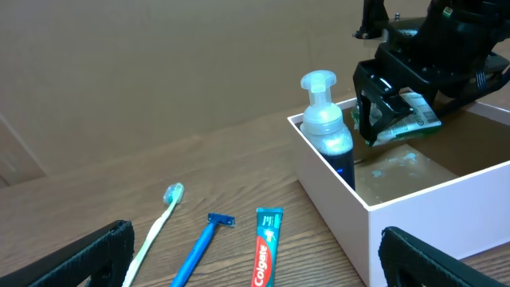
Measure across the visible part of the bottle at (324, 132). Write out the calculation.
Real size ≈ 4.4 cm
Opposite edges: (306, 137), (346, 127)
Apparent size = sqrt((346 - 306)^2 + (137 - 127)^2) = 41 px
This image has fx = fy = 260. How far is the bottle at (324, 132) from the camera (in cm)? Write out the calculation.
Depth = focal length * real size / apparent size = 260 * 4.4 / 41 = 27.9 cm
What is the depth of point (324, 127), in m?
0.269
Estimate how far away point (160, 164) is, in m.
0.532
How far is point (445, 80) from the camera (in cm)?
21.5
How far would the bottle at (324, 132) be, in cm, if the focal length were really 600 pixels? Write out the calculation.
Depth = focal length * real size / apparent size = 600 * 4.4 / 41 = 64.4 cm
